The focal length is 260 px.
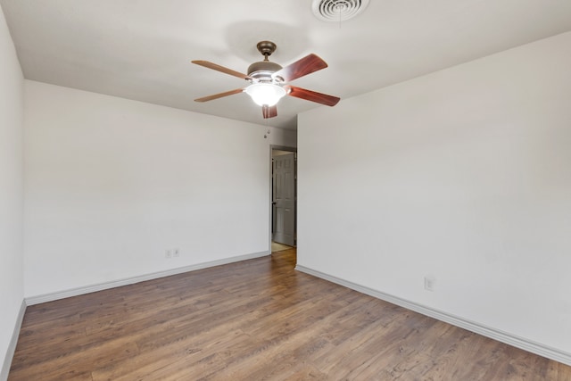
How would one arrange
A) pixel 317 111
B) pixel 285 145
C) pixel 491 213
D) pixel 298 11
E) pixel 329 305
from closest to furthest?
pixel 298 11, pixel 491 213, pixel 329 305, pixel 317 111, pixel 285 145

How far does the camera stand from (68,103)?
3027 mm

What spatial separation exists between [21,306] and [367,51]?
13.1 ft

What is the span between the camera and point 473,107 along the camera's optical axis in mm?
2379

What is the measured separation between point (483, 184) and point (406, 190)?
2.26ft

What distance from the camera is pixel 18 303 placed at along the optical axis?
2.40 meters

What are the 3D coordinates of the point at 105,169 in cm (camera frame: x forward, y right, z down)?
(328, -223, -27)

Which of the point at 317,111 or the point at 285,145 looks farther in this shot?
the point at 285,145

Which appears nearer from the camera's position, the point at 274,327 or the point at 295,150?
the point at 274,327

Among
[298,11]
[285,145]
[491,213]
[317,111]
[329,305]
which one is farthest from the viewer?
[285,145]

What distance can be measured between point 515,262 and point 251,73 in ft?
8.46

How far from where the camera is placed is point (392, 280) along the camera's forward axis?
2975 mm

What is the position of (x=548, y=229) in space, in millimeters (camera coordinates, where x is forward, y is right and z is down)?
(2033, 2019, 302)

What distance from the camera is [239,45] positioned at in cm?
209

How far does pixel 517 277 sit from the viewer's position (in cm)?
216

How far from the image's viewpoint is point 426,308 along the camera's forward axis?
2.69 metres

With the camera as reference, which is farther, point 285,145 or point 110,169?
point 285,145

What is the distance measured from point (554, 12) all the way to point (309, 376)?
291 centimetres

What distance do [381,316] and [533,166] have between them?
1858 millimetres

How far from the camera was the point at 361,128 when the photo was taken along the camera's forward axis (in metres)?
3.28

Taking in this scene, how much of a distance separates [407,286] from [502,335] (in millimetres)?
828

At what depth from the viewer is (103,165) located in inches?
129

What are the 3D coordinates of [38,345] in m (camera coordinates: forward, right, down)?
(2.14, -2.00, 1.26)
